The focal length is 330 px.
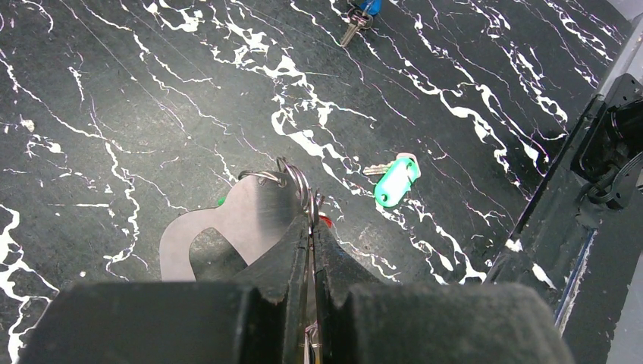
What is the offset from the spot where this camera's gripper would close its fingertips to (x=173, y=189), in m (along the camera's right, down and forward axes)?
(-0.092, -0.015, 0.068)

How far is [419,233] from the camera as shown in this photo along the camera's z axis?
262 millimetres

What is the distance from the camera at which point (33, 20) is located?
0.224 meters

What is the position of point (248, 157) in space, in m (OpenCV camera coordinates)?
(-0.049, -0.020, 0.240)

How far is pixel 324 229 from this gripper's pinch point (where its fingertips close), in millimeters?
26

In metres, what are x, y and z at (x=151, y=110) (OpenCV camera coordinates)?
(-0.116, -0.053, 0.229)

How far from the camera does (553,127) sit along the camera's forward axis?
353 millimetres

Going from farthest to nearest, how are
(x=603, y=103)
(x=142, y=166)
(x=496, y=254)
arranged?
1. (x=603, y=103)
2. (x=496, y=254)
3. (x=142, y=166)

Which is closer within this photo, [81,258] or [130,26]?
[81,258]

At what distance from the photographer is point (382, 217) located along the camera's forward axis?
257 millimetres

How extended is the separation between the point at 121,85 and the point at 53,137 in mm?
55

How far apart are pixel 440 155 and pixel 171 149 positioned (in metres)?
0.222

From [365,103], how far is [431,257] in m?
0.140

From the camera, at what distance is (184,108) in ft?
0.777

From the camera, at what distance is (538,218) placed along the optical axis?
30.9cm

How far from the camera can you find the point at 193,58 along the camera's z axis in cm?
25.1

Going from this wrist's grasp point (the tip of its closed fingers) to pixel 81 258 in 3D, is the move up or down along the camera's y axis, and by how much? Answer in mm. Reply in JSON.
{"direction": "down", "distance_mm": 25}

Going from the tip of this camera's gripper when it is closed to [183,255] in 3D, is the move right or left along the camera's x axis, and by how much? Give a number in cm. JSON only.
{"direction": "left", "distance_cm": 8.1}

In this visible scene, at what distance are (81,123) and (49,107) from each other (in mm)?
22

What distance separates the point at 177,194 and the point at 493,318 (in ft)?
0.708

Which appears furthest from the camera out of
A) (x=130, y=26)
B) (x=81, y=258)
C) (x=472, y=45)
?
(x=472, y=45)

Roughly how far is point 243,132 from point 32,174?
0.433 ft

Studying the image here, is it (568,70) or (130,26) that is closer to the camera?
(130,26)

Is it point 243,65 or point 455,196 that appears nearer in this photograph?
point 243,65

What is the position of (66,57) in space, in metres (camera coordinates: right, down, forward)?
(-0.172, -0.088, 0.223)

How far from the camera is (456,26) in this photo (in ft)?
1.170

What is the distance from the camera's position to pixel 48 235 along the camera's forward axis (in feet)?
0.620
